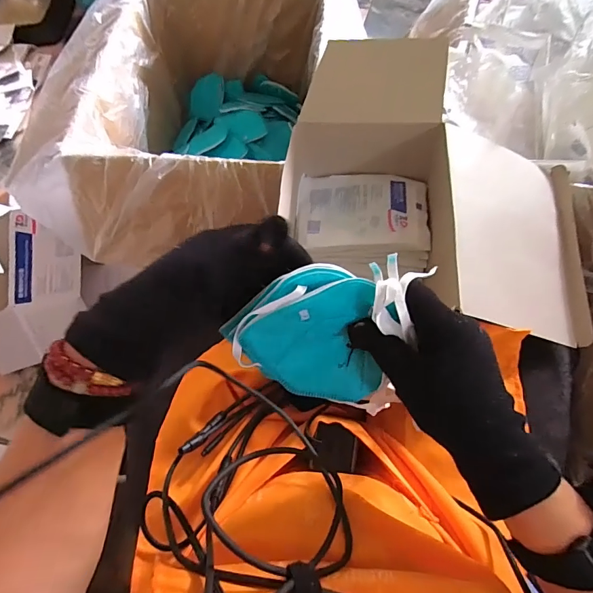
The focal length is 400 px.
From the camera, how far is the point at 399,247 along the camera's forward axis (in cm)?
54.7

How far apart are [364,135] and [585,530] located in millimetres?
465

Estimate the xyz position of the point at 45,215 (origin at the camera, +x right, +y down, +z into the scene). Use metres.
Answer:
(-0.448, -0.145, 0.715)

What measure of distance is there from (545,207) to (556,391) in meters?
0.236

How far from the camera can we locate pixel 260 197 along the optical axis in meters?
0.619

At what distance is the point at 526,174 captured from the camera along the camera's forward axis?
526mm

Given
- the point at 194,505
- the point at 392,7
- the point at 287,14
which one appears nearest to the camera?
the point at 194,505

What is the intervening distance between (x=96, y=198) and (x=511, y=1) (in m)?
0.753

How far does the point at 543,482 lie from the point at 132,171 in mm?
637

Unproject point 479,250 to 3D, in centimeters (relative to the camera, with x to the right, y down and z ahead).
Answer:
(20.2, -5.1, 44.1)

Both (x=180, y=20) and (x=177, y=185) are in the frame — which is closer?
(x=177, y=185)

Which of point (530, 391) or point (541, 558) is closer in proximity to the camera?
point (541, 558)

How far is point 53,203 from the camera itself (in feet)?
2.280

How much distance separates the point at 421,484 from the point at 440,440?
0.149 m

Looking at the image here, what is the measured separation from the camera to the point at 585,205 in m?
0.536

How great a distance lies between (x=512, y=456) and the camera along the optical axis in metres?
0.244

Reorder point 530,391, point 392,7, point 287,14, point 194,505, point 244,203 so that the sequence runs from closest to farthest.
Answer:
point 194,505 → point 530,391 → point 244,203 → point 287,14 → point 392,7

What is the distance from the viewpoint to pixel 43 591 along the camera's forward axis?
0.828 ft

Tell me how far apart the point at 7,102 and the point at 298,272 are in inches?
63.35

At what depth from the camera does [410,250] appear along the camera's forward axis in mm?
548

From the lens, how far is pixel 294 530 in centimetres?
30.1

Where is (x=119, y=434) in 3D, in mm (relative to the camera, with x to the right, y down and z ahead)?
(-120, 93, 270)

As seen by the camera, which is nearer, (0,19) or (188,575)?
(188,575)
